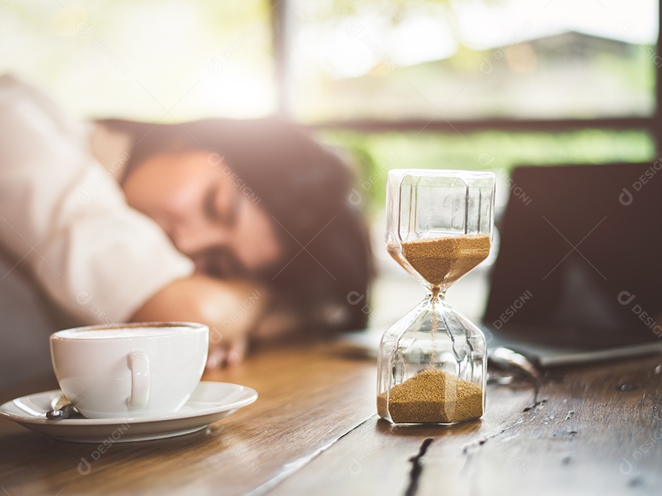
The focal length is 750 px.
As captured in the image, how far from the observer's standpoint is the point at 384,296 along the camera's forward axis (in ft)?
6.62

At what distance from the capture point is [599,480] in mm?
529

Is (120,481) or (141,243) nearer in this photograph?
(120,481)

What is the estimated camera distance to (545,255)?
1.23 meters

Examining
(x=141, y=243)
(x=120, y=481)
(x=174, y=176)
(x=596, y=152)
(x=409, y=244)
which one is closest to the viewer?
(x=120, y=481)

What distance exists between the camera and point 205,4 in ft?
10.8

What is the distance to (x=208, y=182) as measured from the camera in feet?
4.42

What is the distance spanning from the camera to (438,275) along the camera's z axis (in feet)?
2.41

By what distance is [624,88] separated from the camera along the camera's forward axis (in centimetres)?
271

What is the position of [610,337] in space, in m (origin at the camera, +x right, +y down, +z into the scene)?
(0.42, 0.13, 1.14)

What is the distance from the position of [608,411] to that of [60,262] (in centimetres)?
79

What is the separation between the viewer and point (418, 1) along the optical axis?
9.76 ft

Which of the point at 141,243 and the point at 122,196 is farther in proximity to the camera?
the point at 122,196

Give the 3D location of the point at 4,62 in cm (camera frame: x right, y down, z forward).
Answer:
(-152, -87, 345)

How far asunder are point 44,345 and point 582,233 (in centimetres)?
87

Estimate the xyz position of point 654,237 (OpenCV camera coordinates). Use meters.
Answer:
(0.47, -0.01, 1.10)

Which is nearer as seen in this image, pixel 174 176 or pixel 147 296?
pixel 147 296

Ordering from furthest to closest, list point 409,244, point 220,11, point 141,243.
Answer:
point 220,11 → point 141,243 → point 409,244

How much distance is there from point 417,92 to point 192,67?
1035 millimetres

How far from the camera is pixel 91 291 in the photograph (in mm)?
1115

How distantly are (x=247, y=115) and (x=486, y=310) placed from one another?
2.00 m

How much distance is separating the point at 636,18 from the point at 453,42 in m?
0.64

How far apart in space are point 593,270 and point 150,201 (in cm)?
77
